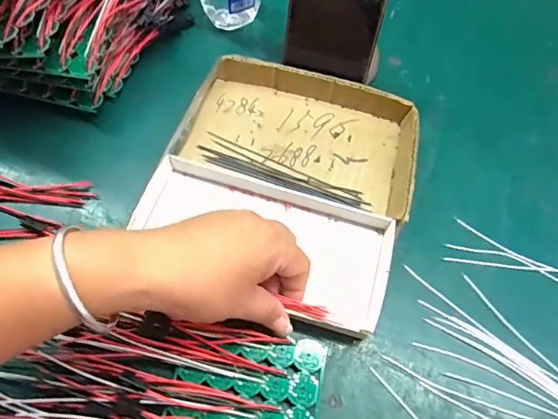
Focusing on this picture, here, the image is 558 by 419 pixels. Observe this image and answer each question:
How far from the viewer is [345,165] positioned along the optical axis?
38.3 cm

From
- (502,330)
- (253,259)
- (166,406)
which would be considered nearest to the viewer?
(253,259)

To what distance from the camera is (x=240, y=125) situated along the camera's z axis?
394 mm

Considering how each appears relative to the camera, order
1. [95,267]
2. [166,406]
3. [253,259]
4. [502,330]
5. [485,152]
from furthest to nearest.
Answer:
[485,152]
[502,330]
[166,406]
[253,259]
[95,267]

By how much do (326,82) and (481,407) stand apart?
11.01 inches

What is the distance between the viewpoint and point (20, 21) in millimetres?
326

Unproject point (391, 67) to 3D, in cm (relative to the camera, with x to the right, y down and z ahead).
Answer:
(11.1, -13.9, 44.6)

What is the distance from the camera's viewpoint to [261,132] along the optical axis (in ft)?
1.29

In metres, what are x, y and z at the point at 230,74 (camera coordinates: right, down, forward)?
(-0.043, -0.121, 0.406)

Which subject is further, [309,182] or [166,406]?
[309,182]

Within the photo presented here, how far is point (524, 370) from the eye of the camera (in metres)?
0.32

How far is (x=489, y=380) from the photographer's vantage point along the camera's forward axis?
0.32m

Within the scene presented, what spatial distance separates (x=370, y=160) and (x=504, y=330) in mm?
166

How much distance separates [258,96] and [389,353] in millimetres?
241

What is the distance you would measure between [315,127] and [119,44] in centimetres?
18.4

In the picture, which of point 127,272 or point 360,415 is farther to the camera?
point 360,415

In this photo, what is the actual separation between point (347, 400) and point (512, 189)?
23.1cm

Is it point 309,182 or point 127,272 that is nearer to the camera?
point 127,272

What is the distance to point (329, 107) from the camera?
408 mm

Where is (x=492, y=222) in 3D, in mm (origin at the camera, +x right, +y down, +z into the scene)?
(176, 11, 377)

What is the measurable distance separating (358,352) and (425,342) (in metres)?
0.05

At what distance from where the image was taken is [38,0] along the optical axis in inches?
13.10

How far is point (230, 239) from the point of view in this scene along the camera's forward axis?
0.850 ft
